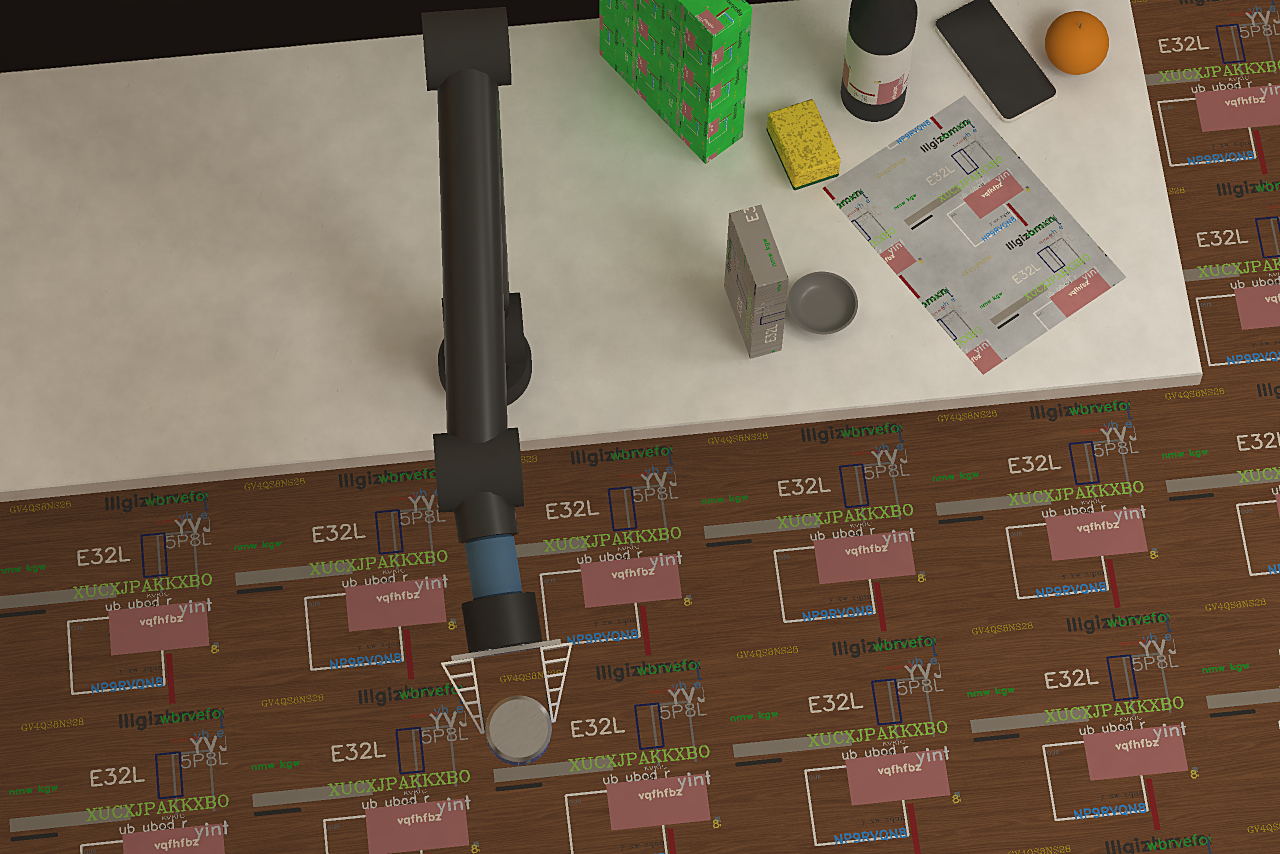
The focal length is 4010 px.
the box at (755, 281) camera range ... 437 cm
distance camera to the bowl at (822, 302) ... 455 cm
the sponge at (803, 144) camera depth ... 460 cm
